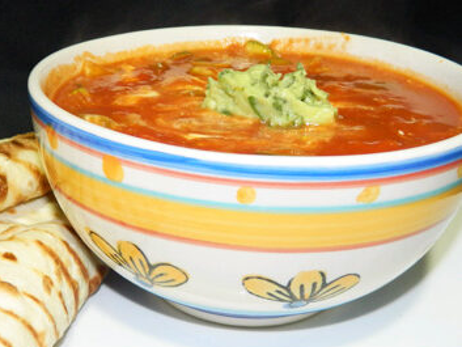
Estimate depth: the chopped green garnish seen at x=270, y=97. Report lengths in millimetres.

It's about 364 millimetres away.

What's the distance from my viewpoint to the spot at x=373, y=142? Report lengths in millimetres.

Around 351 millimetres.

Compared with the spot at x=454, y=114, is the spot at x=245, y=43 closer to the camera? Reply YES or NO.

NO

From this vantage point, how far off is the spot at x=111, y=225? Report lengths in millimetres.

About 333 millimetres from the camera.

How far does the spot at x=111, y=225 sit from the chopped green garnish seen at x=270, y=97? Report lengths in millimetres.

Looks like 73 millimetres.

